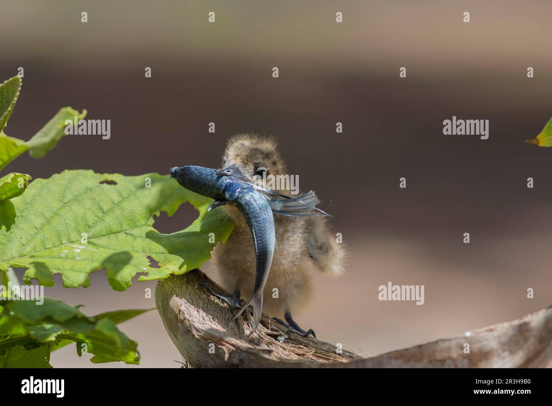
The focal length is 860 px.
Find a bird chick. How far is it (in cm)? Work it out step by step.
Location: (291, 238)
Edges: (244, 134), (302, 334)
Span in the image = √((302 - 244)² + (334 - 134)²) = 208 px
Real span ≈ 12.5 cm
Distance = focal length · real span / span in the image = 860 · 12.5 / 208 = 51.7 cm
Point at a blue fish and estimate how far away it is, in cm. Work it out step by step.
Location: (252, 214)
Edges: (201, 166), (273, 255)
Span in the image = √((273 - 201)² + (255 - 166)²) = 114 px
Real span ≈ 5.7 cm
Distance = focal length · real span / span in the image = 860 · 5.7 / 114 = 43.0 cm
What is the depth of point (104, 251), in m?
0.39
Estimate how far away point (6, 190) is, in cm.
36.2
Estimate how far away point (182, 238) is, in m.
0.41
